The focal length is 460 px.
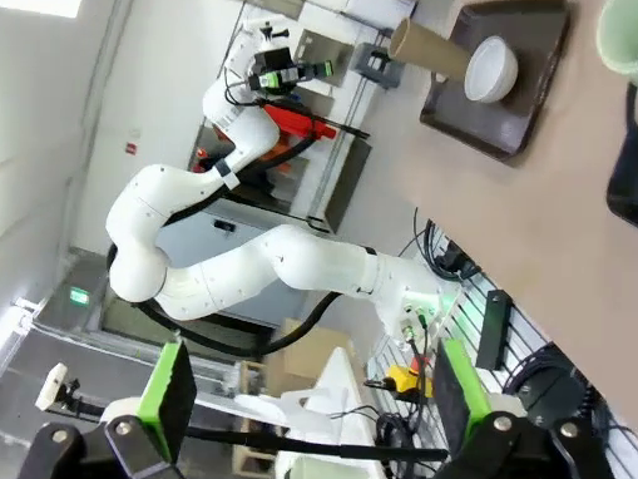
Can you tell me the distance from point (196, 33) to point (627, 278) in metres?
4.056

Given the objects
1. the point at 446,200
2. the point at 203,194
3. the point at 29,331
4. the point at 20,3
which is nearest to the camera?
the point at 446,200

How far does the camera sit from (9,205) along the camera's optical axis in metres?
2.490

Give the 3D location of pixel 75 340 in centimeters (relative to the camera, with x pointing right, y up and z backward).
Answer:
(-184.8, -78.3, -307.8)

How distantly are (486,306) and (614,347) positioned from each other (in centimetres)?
42.6

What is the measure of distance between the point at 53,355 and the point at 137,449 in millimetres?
3470

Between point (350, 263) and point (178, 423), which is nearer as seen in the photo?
point (178, 423)

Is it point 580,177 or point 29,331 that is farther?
point 29,331

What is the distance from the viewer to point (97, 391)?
9.167ft

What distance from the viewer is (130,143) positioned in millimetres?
3947

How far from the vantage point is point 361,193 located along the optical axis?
3885 millimetres

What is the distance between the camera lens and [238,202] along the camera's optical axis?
426.1 centimetres

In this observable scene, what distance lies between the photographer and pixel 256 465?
2796 mm

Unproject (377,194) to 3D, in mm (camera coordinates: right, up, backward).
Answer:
(458, 344, -3499)

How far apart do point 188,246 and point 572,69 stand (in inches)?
158.82

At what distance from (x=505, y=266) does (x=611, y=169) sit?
0.211 meters

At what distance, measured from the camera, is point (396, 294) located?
38.06 inches

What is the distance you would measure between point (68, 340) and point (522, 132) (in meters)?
3.396

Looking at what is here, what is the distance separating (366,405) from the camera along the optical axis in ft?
3.626

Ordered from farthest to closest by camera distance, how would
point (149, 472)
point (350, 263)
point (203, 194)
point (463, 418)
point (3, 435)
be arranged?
point (3, 435)
point (203, 194)
point (350, 263)
point (463, 418)
point (149, 472)

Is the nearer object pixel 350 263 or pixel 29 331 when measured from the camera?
pixel 350 263

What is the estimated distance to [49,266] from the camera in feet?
11.546

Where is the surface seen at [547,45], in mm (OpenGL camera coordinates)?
(356, 297, -601)
